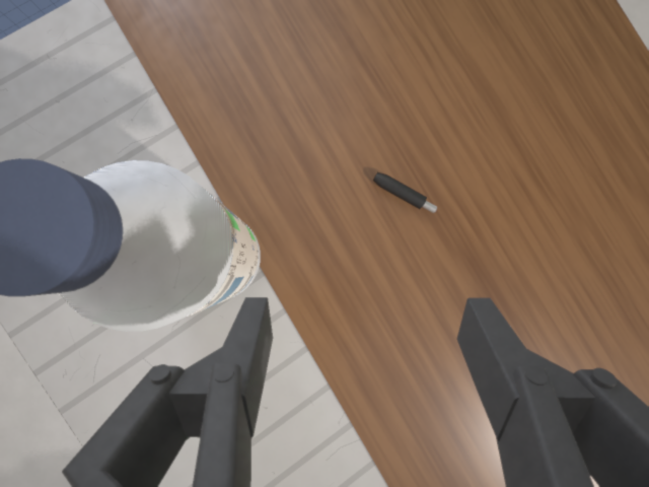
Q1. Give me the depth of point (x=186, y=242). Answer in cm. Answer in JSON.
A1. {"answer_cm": 11.5}

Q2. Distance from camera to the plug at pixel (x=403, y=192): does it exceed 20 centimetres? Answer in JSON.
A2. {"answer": true}

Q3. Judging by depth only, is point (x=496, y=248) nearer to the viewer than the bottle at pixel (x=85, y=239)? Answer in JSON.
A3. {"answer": false}

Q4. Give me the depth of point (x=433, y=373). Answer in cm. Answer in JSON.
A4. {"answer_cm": 25.9}

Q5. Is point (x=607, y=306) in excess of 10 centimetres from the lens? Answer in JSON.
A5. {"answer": true}

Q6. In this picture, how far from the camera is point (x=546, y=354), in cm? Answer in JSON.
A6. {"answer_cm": 26.6}

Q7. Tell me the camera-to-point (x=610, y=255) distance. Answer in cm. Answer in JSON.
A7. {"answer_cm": 27.6}

